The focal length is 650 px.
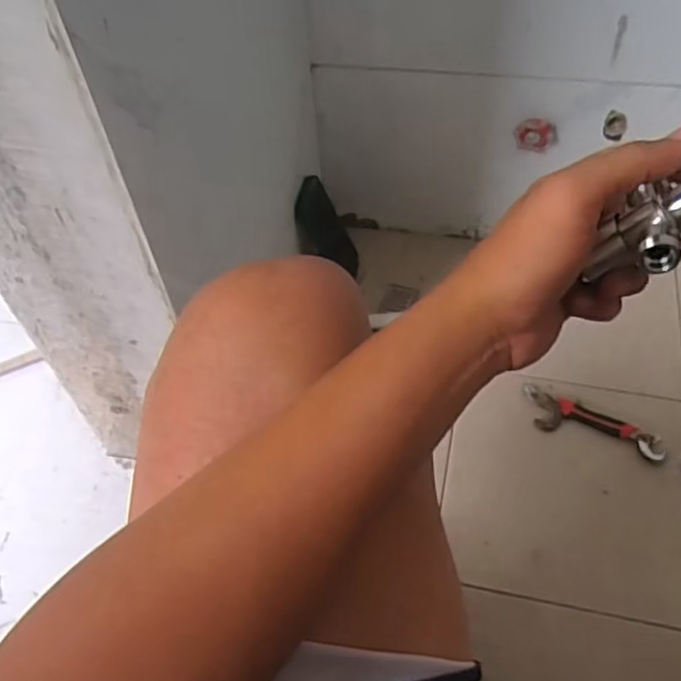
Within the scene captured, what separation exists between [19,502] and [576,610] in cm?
65.0

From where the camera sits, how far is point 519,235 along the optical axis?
0.914 ft

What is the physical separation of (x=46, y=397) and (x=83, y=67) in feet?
1.857

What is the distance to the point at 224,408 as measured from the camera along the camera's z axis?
328 millimetres

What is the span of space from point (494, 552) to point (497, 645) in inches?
3.96

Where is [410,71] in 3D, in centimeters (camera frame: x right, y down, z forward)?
(9.2, -35.2, 84.5)

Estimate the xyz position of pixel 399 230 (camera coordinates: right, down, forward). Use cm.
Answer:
(9.9, -18.3, 107.9)

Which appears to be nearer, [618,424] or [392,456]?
[392,456]

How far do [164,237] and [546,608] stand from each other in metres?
0.552

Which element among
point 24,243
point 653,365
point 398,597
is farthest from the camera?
point 653,365

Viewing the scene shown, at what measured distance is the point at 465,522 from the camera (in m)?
0.758

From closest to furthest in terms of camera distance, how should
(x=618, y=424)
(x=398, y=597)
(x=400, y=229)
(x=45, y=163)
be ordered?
(x=398, y=597) → (x=45, y=163) → (x=618, y=424) → (x=400, y=229)

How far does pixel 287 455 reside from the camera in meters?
0.275

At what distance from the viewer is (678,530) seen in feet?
2.394

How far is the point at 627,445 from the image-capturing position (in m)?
0.800

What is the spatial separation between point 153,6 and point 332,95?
1.607 ft

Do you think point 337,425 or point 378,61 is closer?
point 337,425

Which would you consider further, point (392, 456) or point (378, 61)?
point (378, 61)

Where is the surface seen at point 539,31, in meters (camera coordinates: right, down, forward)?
(0.239, -0.370, 0.769)

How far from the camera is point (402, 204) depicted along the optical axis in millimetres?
1037

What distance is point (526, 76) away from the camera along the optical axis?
2.667ft

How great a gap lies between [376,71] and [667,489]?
0.643 m

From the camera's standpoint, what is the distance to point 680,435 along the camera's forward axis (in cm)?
80.9
